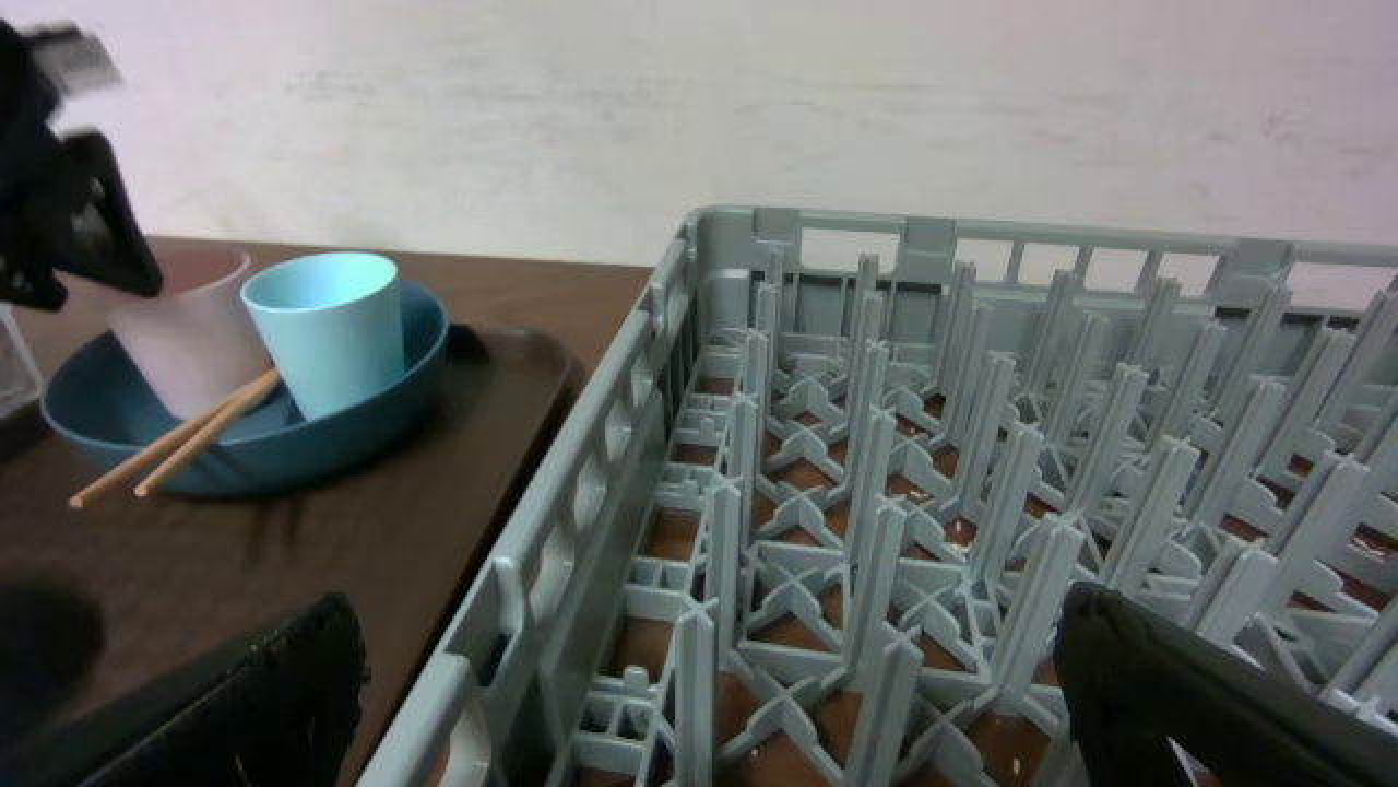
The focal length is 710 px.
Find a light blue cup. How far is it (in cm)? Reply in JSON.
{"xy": [317, 287], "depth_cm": 39.9}
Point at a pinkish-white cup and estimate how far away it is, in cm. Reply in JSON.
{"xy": [186, 335], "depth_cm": 37.0}
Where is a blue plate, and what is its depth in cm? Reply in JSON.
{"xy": [278, 451], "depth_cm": 33.4}
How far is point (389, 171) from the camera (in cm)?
61.9
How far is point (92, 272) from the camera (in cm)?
32.3
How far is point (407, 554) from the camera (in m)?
0.327
